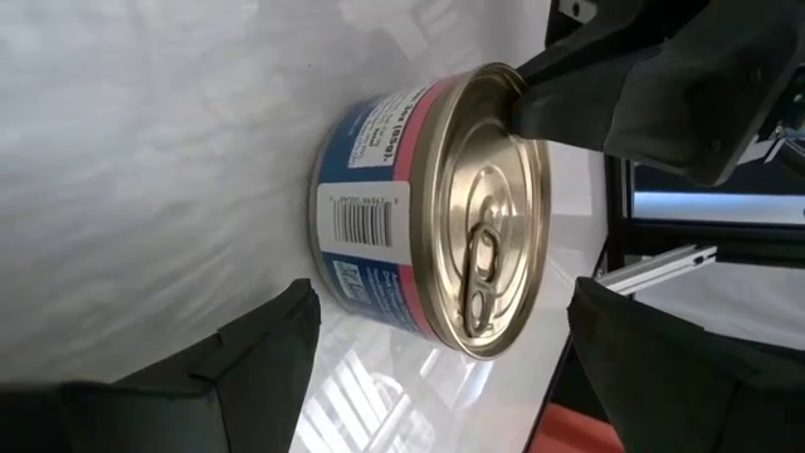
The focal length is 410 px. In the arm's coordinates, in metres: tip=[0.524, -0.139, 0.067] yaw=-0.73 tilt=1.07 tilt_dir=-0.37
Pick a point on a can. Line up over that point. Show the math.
Can: pixel (429, 209)
Going straight down, the gripper lands at: (443, 301)
Offset right in the picture ≈ -0.018 m
Offset up in the picture ≈ 0.024 m
Picture right, in the arm's axes = (cos(yaw), sin(yaw)) = (cos(-0.73), sin(-0.73)) = (0.745, -0.667)
Picture up, in the arm's axes = (-sin(yaw), cos(yaw)) = (0.667, 0.745)
Move = offset right × picture right + offset up × picture up = -0.018 × (0.745, -0.667) + 0.024 × (0.667, 0.745) = (0.003, 0.030) m
New position = tip + move = (0.524, -0.139) + (0.003, 0.030) = (0.527, -0.109) m
Distance to move = √(0.003² + 0.030²) = 0.030 m
Lined up before the move (within 0.02 m)? 0.030 ≥ 0.02, so no
